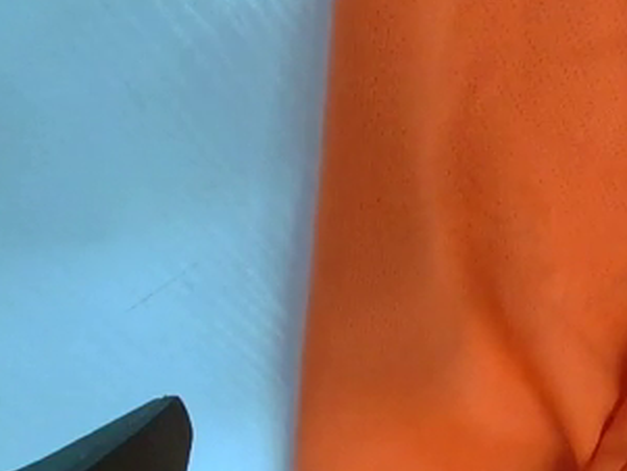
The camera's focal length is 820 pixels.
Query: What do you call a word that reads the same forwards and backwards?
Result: A palindrome
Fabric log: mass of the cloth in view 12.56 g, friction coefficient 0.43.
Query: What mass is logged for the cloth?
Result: The logged mass of the cloth is 12.56 g.
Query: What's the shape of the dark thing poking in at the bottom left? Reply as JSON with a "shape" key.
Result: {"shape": "tapered wedge"}
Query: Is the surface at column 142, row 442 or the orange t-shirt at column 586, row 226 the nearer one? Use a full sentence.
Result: The surface at column 142, row 442 and the orange t-shirt at column 586, row 226 differ in depth, and the closer of them is the surface at column 142, row 442.
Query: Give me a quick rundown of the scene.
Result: Orange fabric with some soft folds covers the right side of the view. To its left is a smooth, pale blue surface with faint scratches. A dark piece, probably a gripper finger, pokes in at the bottom left.
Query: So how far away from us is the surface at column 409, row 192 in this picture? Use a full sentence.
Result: From the lens, the surface at column 409, row 192 is about 0.178 m away.
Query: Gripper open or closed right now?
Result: Can't tell from this view
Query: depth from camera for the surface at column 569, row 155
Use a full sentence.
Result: The surface at column 569, row 155 is at a depth of 0.177 m.
